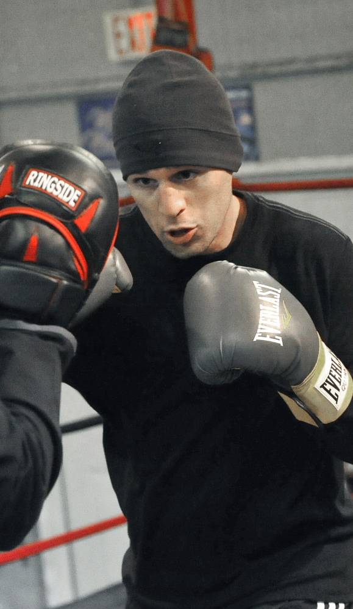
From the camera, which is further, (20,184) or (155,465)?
(155,465)

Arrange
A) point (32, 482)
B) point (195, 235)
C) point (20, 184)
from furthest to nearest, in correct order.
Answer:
point (195, 235) > point (20, 184) > point (32, 482)

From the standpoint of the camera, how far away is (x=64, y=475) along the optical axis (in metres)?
6.66

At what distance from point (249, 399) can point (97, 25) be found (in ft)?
23.8

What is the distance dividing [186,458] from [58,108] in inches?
281

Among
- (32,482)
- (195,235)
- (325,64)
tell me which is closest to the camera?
(32,482)

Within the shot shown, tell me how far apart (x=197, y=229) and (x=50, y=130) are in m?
7.07

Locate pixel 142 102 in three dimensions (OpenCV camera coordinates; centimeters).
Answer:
(-4, -26, 173)

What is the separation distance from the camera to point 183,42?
4.16m

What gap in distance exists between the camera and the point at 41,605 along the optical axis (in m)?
6.40

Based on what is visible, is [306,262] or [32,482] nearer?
[32,482]

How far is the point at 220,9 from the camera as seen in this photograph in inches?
351

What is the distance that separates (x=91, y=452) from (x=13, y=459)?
5.88 metres

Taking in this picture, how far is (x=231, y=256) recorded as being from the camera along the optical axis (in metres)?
1.89

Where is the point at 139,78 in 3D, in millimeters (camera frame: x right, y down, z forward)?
(-49, -298, 1765)

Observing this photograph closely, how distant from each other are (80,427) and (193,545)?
1.21 metres

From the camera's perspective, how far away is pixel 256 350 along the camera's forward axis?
162 cm

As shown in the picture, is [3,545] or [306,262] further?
[306,262]

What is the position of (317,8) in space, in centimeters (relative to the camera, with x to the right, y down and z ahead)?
(94, -197, 887)

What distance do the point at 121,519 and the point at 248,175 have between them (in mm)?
5563

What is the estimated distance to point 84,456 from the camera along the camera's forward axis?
6.87m

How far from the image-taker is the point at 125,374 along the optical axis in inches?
75.3

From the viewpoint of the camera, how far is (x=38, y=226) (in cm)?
128
